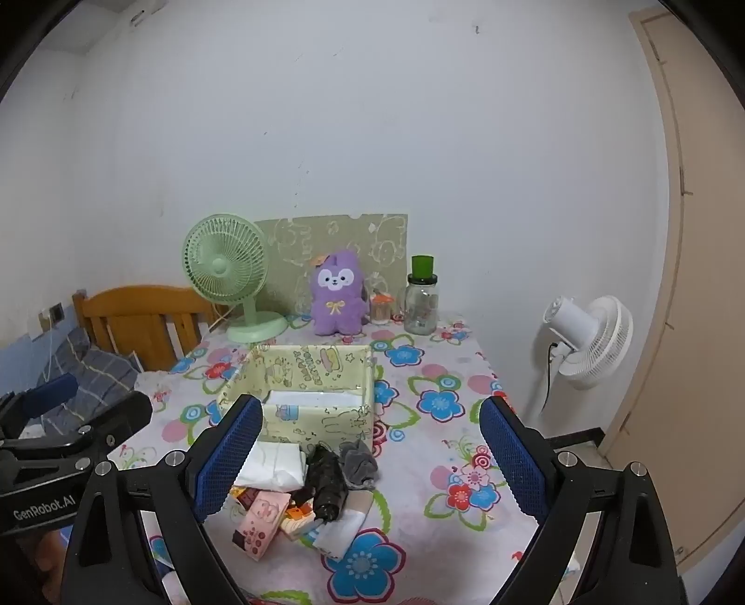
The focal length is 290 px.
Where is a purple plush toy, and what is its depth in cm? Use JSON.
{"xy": [337, 309], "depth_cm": 68.5}
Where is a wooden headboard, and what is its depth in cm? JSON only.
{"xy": [130, 312], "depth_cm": 83.0}
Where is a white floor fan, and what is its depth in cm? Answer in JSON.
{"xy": [596, 334], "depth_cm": 60.2}
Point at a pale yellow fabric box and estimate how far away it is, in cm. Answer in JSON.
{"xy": [273, 366], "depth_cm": 45.8}
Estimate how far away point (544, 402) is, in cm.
76.0
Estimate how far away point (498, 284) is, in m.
0.782
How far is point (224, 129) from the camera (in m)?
0.622
